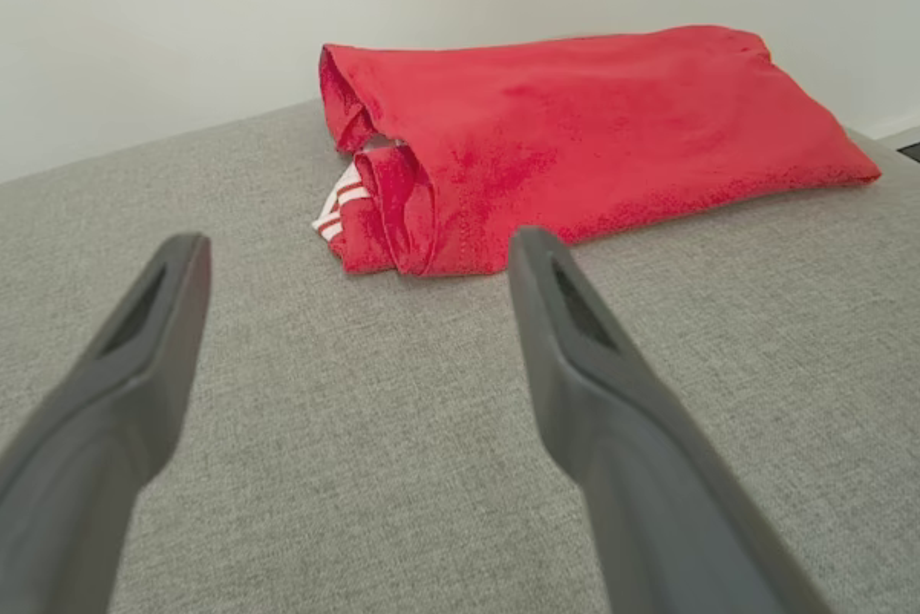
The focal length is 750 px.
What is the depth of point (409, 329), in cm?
25.7
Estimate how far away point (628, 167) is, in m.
0.297
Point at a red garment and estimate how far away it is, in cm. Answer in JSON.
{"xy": [579, 135], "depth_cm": 30.9}
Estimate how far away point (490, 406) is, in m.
0.226
